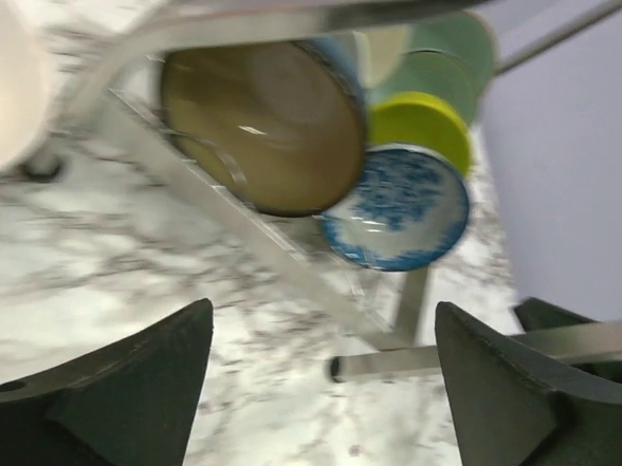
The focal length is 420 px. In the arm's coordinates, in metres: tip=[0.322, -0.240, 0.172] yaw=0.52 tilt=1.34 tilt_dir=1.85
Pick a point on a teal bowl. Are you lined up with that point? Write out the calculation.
Teal bowl: pixel (266, 123)
Spot straight below the gripper: (144, 355)
Offset right in the picture: about 0.014 m
Offset up in the picture: about 0.130 m
Picture right, in the arm's axes = (cos(yaw), sin(yaw)) = (cos(0.52), sin(0.52)) = (0.868, 0.497)
Picture up, in the arm's axes = (-sin(yaw), cos(yaw)) = (-0.497, 0.868)
Move = offset right * picture right + offset up * picture up = 0.014 * (0.868, 0.497) + 0.130 * (-0.497, 0.868) = (-0.052, 0.120) m
Target = tip + move = (0.322, -0.240) + (-0.052, 0.120) = (0.270, -0.120) m
Length of the move = sqrt((-0.052)^2 + 0.120^2) = 0.131 m
Lined up (within 0.02 m)? 0.131 >= 0.02, so no
